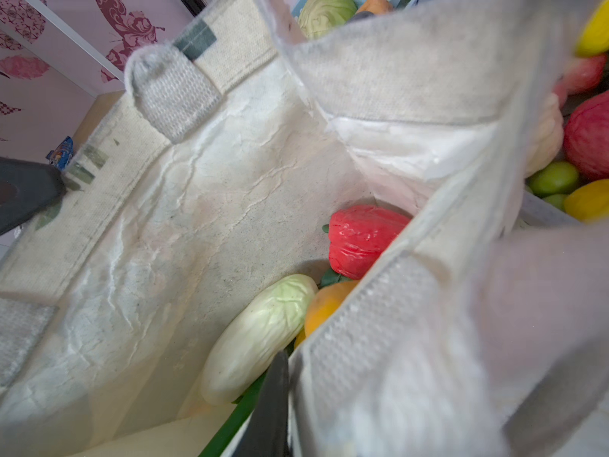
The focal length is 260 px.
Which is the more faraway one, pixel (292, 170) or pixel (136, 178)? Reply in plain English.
Looks like pixel (292, 170).
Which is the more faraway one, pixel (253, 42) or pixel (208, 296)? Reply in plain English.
Looks like pixel (208, 296).
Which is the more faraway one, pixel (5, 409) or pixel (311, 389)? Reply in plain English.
Looks like pixel (5, 409).
